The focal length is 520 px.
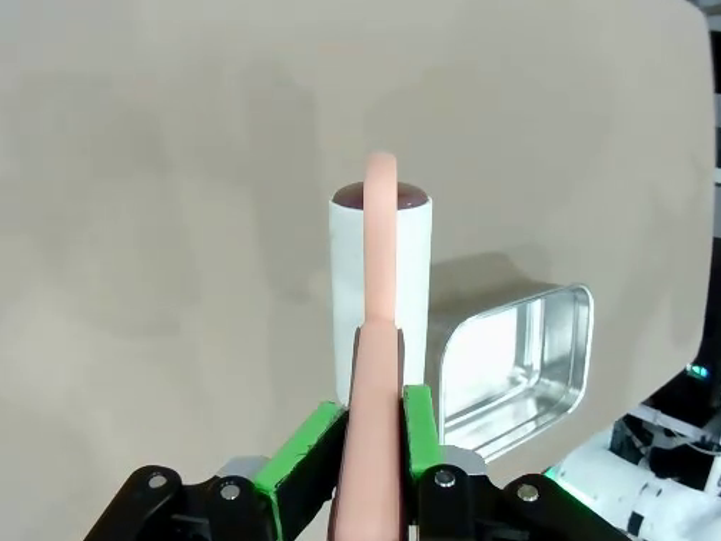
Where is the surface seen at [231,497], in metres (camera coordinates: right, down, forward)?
(-0.026, 0.046, 0.097)

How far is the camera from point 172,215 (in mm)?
283

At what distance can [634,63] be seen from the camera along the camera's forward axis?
1.730 feet

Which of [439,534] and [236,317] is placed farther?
[236,317]

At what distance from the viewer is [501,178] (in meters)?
0.423

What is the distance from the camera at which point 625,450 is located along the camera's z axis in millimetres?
2143

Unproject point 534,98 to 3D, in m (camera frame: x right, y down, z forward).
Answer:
(0.156, -0.155, 0.433)

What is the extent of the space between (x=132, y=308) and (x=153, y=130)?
101mm

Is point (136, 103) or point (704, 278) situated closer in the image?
point (136, 103)

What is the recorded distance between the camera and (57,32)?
229 millimetres

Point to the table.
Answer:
[122, 145]

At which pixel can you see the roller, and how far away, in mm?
[381,272], 183 mm

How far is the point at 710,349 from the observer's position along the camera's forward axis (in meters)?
1.540

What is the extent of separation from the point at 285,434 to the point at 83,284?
170 millimetres

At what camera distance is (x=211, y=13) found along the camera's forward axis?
0.900ft

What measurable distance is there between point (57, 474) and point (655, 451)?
7.982 feet

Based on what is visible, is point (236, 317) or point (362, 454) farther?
point (236, 317)

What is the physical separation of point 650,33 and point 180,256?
2.013 feet

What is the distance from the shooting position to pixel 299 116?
0.317m
